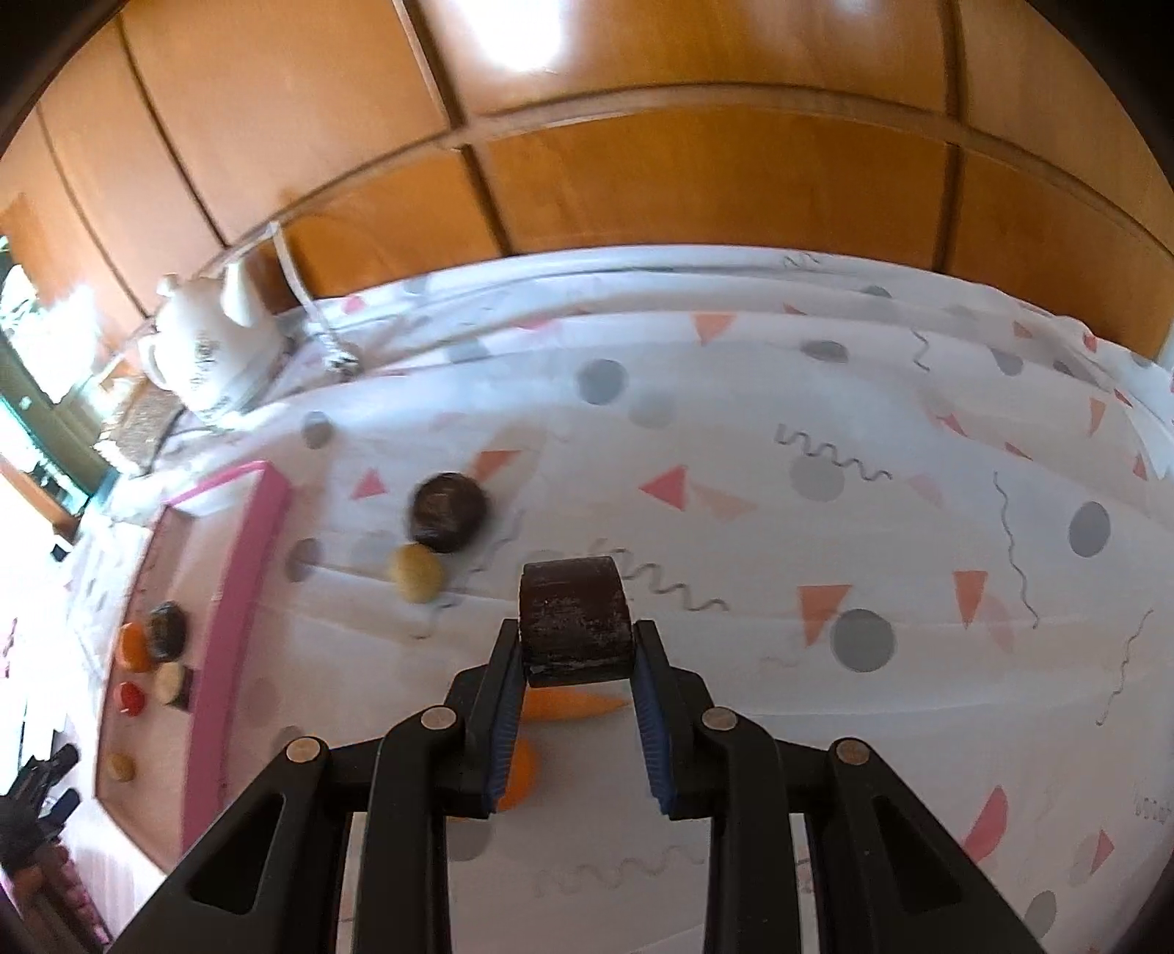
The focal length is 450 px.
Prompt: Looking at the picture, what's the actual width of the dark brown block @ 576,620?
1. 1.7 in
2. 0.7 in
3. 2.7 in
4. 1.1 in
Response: 4

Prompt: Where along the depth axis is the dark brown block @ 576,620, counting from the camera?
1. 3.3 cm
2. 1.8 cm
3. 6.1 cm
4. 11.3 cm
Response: 4

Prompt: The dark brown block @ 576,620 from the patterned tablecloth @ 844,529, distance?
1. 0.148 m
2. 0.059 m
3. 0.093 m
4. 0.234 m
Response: 1

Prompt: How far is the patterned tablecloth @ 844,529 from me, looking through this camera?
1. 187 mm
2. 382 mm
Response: 1

